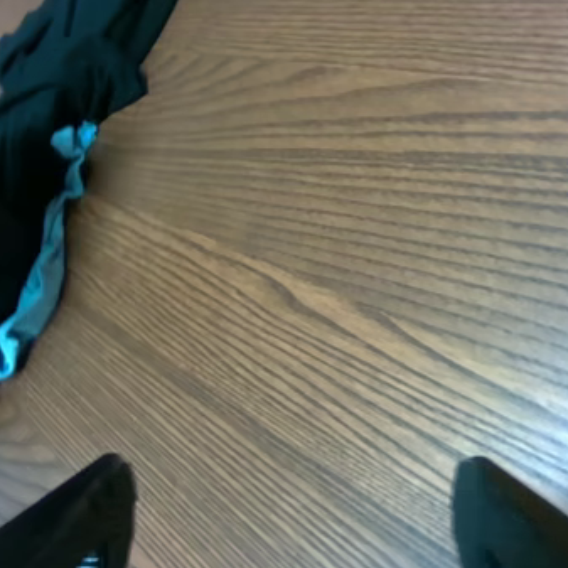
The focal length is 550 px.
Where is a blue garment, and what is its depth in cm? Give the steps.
Pixel: (21, 329)
Edges: (11, 374), (81, 126)
Span in the image = √((81 - 11)² + (374 - 126)²) = 258 px
Actual span ≈ 19.3 cm
Depth = focal length × actual span / span in the image = 550 × 19.3 / 258 = 41.1 cm
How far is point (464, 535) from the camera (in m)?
0.090
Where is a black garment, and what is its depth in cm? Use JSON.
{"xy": [66, 61], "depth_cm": 40.6}
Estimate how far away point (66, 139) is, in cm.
41.3
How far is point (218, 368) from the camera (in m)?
0.293
